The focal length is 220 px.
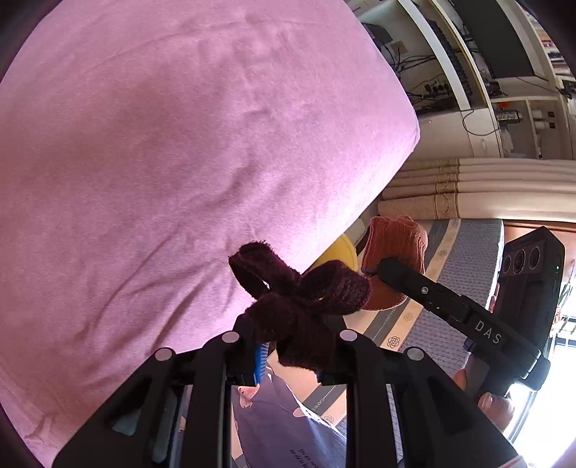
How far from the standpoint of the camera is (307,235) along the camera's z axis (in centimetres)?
27.8

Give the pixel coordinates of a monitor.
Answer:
(504, 43)

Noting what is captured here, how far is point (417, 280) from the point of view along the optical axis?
0.130m

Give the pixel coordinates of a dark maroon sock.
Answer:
[306,299]

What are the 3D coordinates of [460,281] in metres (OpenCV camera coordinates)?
(0.545, 0.130, 0.535)

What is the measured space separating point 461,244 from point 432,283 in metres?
0.743

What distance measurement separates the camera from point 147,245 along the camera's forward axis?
184 mm

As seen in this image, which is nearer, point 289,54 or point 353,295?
point 353,295

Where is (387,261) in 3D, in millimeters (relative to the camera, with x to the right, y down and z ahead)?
(73, 16, 152)

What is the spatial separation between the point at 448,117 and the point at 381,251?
1.044 metres

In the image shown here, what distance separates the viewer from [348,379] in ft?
0.221

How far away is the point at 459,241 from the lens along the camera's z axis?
2.141 feet

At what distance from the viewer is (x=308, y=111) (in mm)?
256

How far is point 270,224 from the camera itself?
244 mm

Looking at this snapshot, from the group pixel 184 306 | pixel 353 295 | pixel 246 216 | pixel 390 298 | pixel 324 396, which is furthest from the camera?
pixel 324 396

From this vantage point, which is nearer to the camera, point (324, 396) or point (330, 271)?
point (330, 271)

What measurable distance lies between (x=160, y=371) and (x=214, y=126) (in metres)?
0.226

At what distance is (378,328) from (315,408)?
1.005 feet

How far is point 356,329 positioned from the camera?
0.654 meters
